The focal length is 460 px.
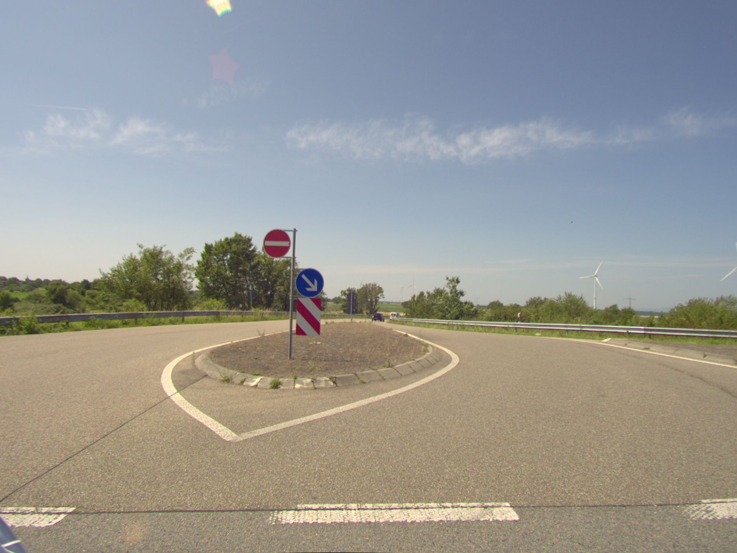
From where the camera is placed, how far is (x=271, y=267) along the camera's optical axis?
160 ft

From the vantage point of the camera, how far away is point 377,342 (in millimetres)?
12882

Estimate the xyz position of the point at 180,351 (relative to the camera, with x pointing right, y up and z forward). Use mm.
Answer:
(-4823, -1860, 11477)

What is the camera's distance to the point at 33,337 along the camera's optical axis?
14.5m

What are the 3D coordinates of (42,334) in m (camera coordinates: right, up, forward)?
(-11.66, -2.03, 15.70)

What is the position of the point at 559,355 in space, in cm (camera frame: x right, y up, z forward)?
(476, -192, 1185)

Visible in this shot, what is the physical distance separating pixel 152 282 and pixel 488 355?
24924mm

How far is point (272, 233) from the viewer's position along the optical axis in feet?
30.9

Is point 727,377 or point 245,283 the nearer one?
point 727,377

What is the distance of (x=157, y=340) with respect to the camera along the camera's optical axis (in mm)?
14241

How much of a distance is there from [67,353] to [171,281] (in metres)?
22.3

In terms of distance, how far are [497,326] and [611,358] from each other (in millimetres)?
19082

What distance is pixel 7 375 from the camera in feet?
24.9

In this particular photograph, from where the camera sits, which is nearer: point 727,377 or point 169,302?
point 727,377

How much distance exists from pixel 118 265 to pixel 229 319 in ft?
29.1

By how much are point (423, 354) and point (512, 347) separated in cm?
443

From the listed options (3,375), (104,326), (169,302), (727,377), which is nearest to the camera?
(3,375)

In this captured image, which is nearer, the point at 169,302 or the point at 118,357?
the point at 118,357

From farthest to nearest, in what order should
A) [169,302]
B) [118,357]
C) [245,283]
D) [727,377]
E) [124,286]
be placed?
[245,283]
[169,302]
[124,286]
[118,357]
[727,377]

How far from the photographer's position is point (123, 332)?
17.0 meters

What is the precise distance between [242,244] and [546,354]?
37324 mm

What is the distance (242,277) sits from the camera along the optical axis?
44.7 metres

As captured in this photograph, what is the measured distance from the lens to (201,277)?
139ft
